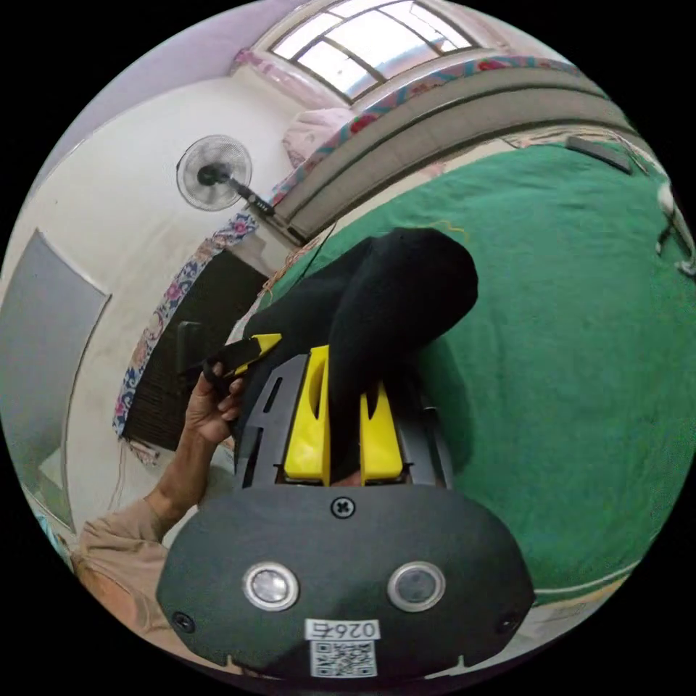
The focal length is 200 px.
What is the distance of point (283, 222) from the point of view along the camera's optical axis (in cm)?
125.0

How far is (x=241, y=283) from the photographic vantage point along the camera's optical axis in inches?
48.93

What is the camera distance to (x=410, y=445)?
0.07 metres

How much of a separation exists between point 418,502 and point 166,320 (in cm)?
143.1

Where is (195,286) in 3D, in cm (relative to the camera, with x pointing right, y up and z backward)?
(-97.0, 43.1, -103.8)

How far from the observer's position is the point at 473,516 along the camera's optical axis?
4.0 centimetres

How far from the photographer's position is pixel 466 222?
11.77 inches

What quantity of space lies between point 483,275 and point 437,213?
0.24m

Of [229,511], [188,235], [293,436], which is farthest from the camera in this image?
[188,235]

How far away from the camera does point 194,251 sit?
1069mm

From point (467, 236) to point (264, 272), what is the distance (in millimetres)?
1477

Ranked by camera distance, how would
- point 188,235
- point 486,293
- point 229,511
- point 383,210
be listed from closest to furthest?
1. point 229,511
2. point 486,293
3. point 383,210
4. point 188,235

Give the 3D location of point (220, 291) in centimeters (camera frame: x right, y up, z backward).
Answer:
(-84.2, 41.4, -115.5)

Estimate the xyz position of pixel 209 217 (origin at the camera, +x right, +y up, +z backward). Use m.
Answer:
(-1.041, 1.029, -1.114)

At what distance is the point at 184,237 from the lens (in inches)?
40.17

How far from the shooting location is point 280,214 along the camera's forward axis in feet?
4.36

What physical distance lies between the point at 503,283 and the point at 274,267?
163.7 centimetres

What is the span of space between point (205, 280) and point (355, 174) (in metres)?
1.17

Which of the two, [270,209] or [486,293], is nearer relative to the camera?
[486,293]

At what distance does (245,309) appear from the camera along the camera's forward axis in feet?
4.17

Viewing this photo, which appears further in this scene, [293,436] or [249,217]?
[249,217]

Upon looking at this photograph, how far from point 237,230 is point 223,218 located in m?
0.17
